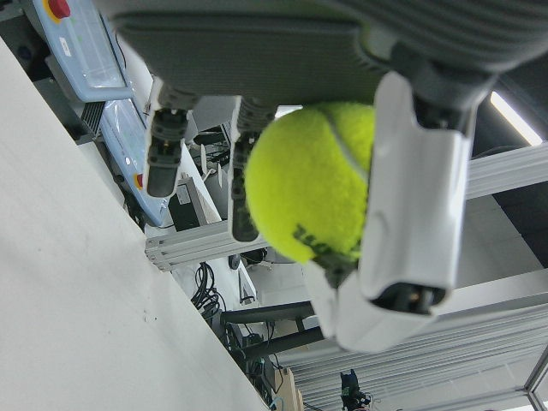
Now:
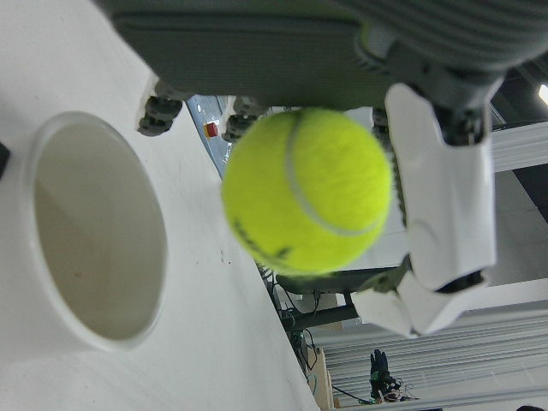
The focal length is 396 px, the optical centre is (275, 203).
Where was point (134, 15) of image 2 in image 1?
on the gripper
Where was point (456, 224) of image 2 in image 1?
moved
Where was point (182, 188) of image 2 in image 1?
[90, 262]
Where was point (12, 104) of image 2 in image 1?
out of view
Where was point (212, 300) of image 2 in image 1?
[130, 363]
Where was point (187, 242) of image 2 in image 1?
[96, 315]
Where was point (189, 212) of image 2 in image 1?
[99, 284]
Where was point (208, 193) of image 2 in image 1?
[127, 254]
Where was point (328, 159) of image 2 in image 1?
moved
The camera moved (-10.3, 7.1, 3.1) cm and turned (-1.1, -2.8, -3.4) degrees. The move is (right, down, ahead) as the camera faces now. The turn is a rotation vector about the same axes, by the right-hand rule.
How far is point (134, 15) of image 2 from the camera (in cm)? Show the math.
In image 1: it moves with the camera, so can't triangulate
Estimated depth ≈ 7.7 cm
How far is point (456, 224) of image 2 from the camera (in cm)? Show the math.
In image 1: it moved, so can't triangulate
Estimated depth ≈ 7.9 cm
